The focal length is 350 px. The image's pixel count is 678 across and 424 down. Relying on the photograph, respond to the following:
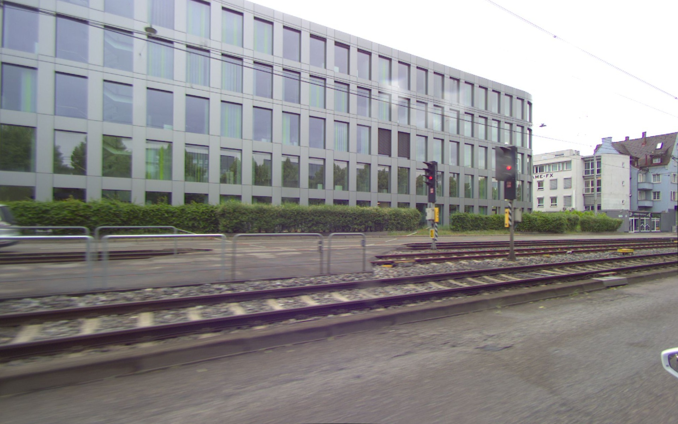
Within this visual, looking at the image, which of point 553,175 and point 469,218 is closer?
point 469,218

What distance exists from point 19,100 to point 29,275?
21.7 m

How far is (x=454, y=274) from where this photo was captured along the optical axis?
866 centimetres

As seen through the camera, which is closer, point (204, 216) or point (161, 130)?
point (204, 216)

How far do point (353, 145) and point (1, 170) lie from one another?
2487 cm

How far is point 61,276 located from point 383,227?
920 inches

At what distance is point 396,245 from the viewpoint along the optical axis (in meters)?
14.7

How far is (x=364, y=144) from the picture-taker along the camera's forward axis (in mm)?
34162

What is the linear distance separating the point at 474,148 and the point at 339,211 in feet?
81.6

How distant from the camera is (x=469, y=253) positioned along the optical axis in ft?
40.9

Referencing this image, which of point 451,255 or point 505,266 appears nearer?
point 505,266

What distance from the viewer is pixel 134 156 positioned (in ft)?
78.5

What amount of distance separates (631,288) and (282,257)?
27.0 feet

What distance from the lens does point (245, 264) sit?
8.39m

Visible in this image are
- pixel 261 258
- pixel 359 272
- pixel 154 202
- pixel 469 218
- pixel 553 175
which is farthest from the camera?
pixel 553 175

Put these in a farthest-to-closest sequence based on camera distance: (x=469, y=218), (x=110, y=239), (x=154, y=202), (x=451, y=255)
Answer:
(x=469, y=218), (x=154, y=202), (x=110, y=239), (x=451, y=255)

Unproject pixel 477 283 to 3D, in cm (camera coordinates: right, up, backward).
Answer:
(274, -133, -702)

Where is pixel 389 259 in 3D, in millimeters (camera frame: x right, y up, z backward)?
(1449, -1296, -10478)

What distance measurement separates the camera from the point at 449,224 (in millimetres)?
32618

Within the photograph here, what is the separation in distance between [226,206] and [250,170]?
798cm

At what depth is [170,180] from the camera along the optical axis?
25048mm

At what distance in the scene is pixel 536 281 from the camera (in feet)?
25.4

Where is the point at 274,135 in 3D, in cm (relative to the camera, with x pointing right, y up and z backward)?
(-562, 634, -2908)
